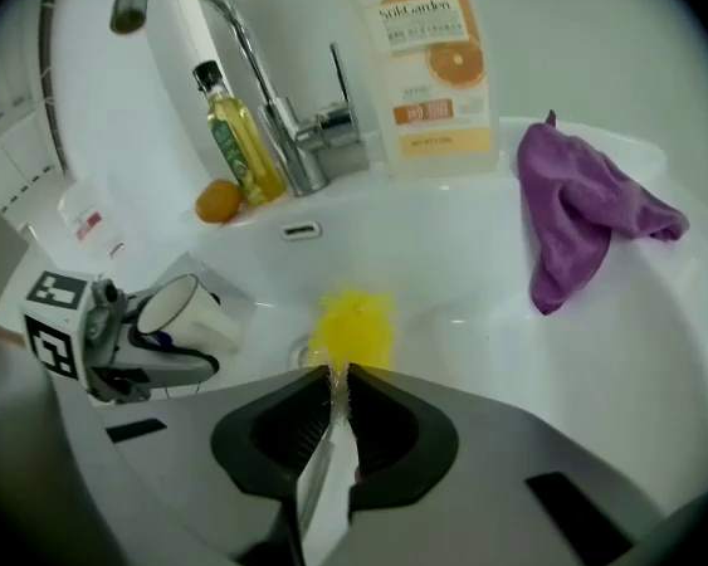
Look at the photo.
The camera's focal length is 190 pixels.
**Question:** Depth-wise, the cup @ [184, 311] or the point at [250, 292]: which comes first?
**Answer:** The cup @ [184, 311]

**Question:** the point at [504, 244] vs the point at [294, 335], which is further away
**Answer:** The point at [294, 335]

**Question:** between the point at [370, 255] and the point at [459, 228] which is further from camera
**Answer:** The point at [370, 255]

**Question:** Based on this photo, what's the distance between the cup @ [184, 311] and the point at [472, 292]?
**Answer:** 251 mm

**Question:** Say how far the point at [473, 369] is from the point at [504, 244].
**Answer:** 118 mm

**Question:** How far away from the viewer does the point at [473, 369] sit?
**Answer:** 160 mm

**Question:** What is the depth value of the point at [472, 292]?
**Answer:** 165 mm

**Question:** How far off is the point at [459, 228] from the point at [250, 292]?
**Answer:** 317 mm

